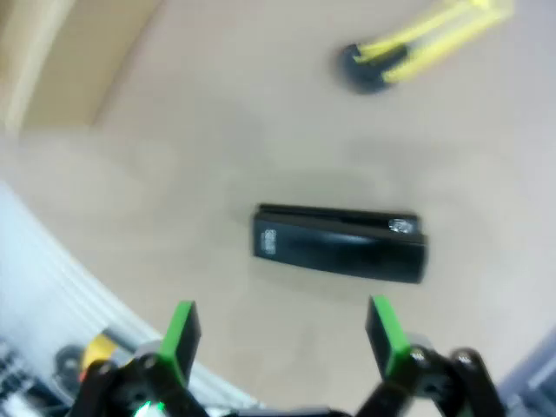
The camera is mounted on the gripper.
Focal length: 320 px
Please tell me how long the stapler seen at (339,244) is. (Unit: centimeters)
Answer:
~11.2 cm
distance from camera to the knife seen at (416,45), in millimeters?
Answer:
~182 mm
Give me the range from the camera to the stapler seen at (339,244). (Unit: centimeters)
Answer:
~18.8 cm
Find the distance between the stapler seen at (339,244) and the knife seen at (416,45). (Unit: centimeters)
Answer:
~14.8 cm
